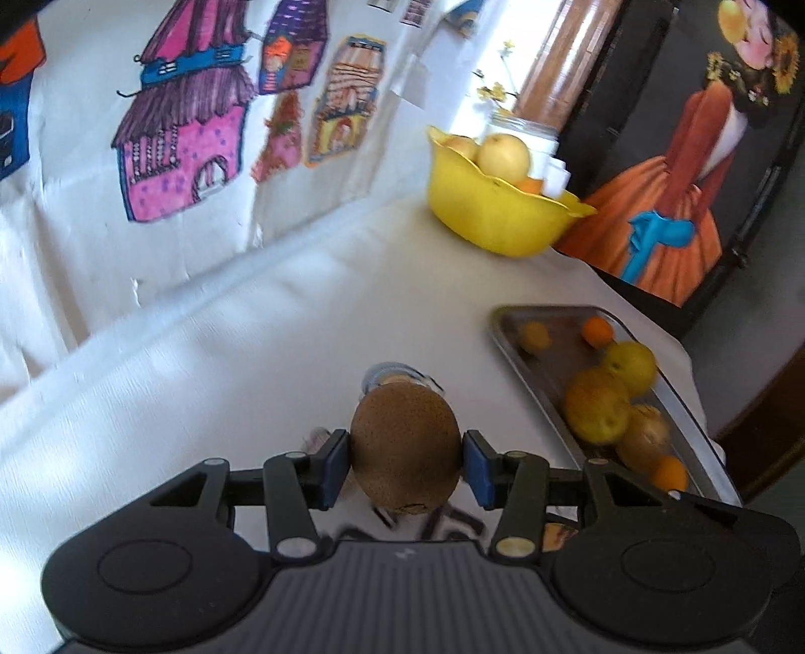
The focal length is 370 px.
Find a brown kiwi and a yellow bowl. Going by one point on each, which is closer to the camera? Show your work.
Brown kiwi: pixel (406, 436), depth ≈ 13.0 cm
Yellow bowl: pixel (507, 221), depth ≈ 36.2 cm
Comparison: 13.0 < 36.2
Closer to the camera: brown kiwi
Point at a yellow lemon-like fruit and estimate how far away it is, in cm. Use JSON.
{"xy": [504, 157], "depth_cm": 30.5}
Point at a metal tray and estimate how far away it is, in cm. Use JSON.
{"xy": [546, 369], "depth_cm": 29.5}
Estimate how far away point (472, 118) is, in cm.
42.5
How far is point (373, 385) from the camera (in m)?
0.22
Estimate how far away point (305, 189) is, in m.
0.25
